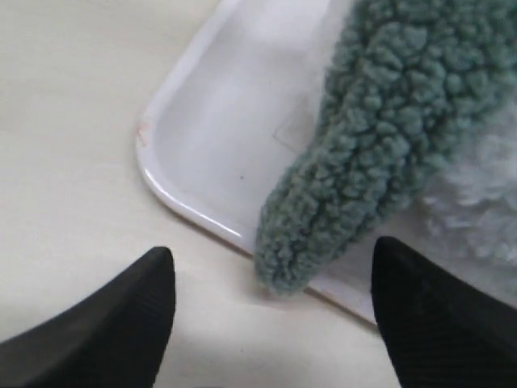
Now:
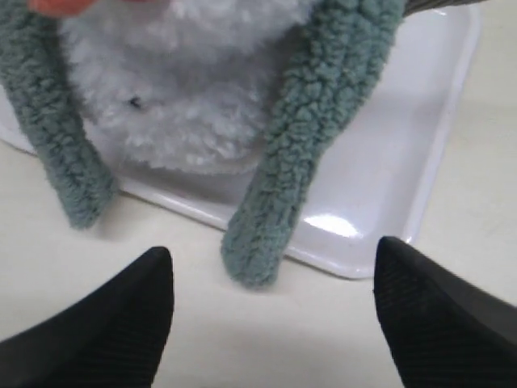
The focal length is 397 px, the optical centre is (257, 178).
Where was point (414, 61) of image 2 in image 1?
out of view
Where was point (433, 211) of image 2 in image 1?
out of view
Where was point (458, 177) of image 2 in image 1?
out of view
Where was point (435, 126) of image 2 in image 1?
out of view
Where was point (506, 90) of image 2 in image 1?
out of view
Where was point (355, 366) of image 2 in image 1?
out of view
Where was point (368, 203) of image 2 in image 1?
out of view
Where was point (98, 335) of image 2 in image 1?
on the gripper
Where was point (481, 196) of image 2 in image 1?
out of view
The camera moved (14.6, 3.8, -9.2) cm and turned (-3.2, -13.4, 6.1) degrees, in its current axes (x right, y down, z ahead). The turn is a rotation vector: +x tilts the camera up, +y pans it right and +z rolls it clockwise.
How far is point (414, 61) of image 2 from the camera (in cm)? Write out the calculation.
Match in image 1: out of view, so can't triangulate
Depth by eye ≈ 25.5 cm
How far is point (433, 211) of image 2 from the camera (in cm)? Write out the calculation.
Match in image 1: out of view, so can't triangulate
Depth by eye ≈ 22.6 cm
